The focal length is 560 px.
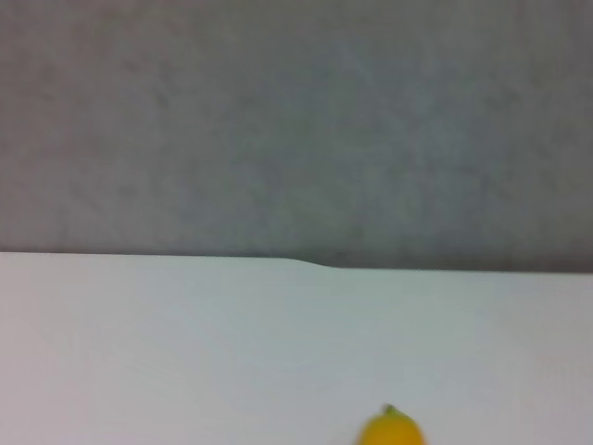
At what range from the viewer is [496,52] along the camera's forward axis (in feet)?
1.681

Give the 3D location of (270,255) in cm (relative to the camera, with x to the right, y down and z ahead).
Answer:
(-2.0, 3.1, 56.6)

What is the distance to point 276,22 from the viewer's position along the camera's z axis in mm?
496

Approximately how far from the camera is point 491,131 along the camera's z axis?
53.6 cm

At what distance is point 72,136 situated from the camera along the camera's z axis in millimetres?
517

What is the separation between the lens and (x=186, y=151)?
0.526 meters

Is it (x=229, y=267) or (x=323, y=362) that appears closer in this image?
(x=323, y=362)

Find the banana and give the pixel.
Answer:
(391, 430)

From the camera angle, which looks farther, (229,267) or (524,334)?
(229,267)

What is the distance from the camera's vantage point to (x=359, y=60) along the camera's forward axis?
0.509m

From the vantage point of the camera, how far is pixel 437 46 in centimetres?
50.8

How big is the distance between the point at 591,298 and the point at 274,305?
297mm

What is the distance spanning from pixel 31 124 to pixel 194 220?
167mm

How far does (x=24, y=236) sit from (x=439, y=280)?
398 mm

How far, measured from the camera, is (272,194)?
0.543 meters

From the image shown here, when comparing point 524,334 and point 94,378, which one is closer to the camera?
point 94,378

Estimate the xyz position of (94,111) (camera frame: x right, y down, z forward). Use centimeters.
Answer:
(-17.6, -10.2, 51.1)

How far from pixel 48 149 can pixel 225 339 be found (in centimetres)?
24.3
